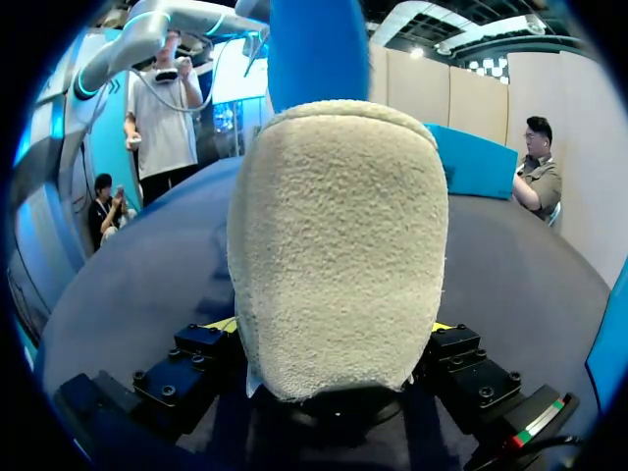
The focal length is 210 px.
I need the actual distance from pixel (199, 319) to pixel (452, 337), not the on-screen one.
I'd say 16.2 cm.

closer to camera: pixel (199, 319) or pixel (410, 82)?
That would be pixel (199, 319).

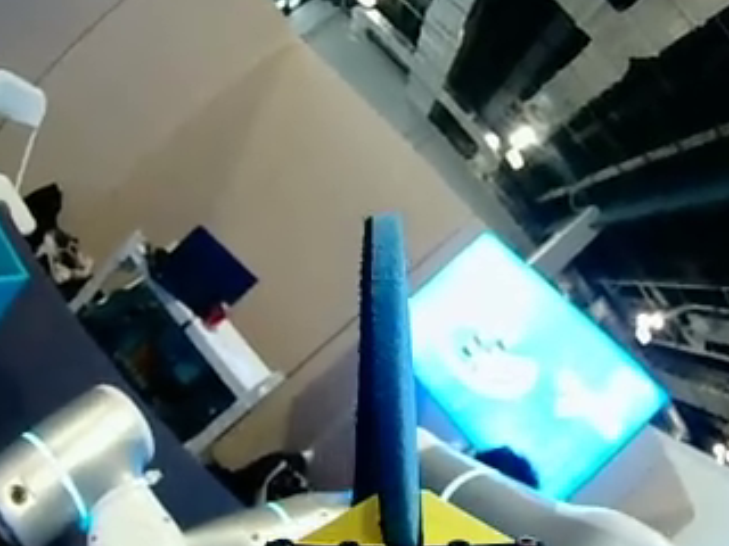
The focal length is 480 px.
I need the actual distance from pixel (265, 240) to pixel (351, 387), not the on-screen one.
I'd say 82.2 cm.

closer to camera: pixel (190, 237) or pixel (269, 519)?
That would be pixel (269, 519).

